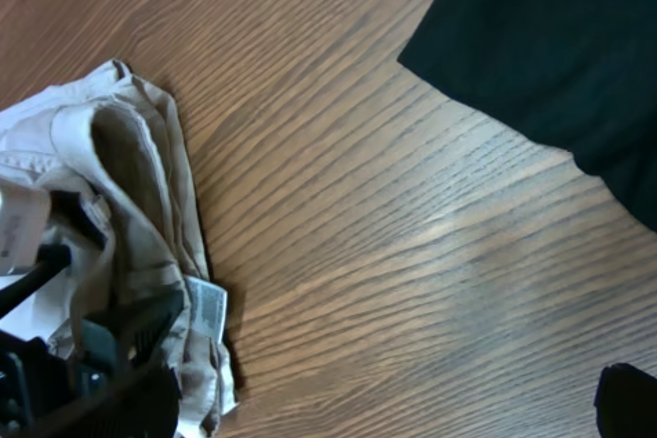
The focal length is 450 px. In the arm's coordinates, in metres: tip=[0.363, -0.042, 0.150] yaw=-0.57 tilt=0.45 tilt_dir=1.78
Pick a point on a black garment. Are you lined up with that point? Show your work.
Black garment: pixel (653, 72)
Spot straight below the gripper: (481, 254)
Offset right in the image ~ 0.075 m
Offset up in the image ~ 0.089 m
Image right, in the arm's axes = (cos(yaw), sin(yaw)) = (cos(-0.57), sin(-0.57)) = (0.842, -0.540)
Image up, in the arm's axes = (-sin(yaw), cos(yaw)) = (0.540, 0.842)
Move = offset right * image right + offset up * image up = 0.075 * (0.842, -0.540) + 0.089 * (0.540, 0.842) = (0.111, 0.034) m
Goal = tip + move = (0.363, -0.042) + (0.111, 0.034) = (0.474, -0.008) m
Length of the move = sqrt(0.111**2 + 0.034**2) = 0.116 m
Lined up (within 0.02 m)? 0.116 >= 0.02, so no
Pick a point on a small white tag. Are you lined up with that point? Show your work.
Small white tag: pixel (207, 294)
Spot straight below the gripper: (481, 254)
Offset right in the image ~ -0.178 m
Offset up in the image ~ -0.037 m
Image right, in the arm's axes = (cos(yaw), sin(yaw)) = (cos(-0.57), sin(-0.57)) = (0.842, -0.540)
Image up, in the arm's axes = (-sin(yaw), cos(yaw)) = (0.540, 0.842)
Move = offset right * image right + offset up * image up = -0.178 * (0.842, -0.540) + (-0.037) * (0.540, 0.842) = (-0.170, 0.065) m
Goal = tip + move = (0.363, -0.042) + (-0.170, 0.065) = (0.193, 0.023) m
Length of the move = sqrt((-0.170)**2 + 0.065**2) = 0.182 m
Lined up (within 0.02 m)? 0.182 >= 0.02, so no
